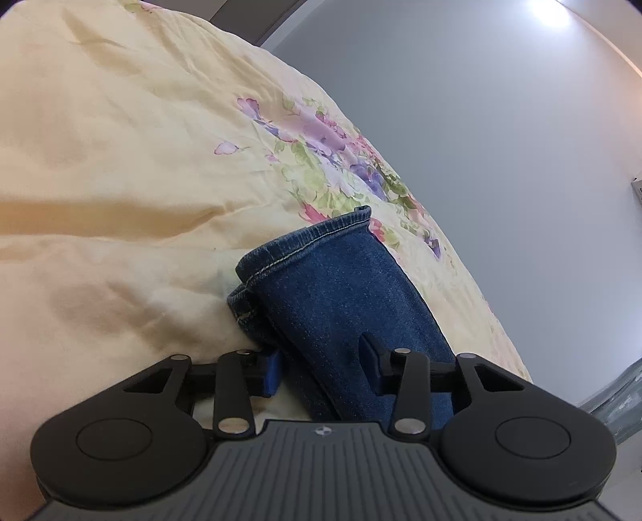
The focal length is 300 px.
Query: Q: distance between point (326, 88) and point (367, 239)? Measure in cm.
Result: 219.1cm
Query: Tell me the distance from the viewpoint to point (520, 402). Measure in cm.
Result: 6.0cm
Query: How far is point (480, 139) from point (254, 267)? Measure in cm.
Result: 193.9cm
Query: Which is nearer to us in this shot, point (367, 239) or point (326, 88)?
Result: Point (367, 239)
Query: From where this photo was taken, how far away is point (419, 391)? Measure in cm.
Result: 7.6cm
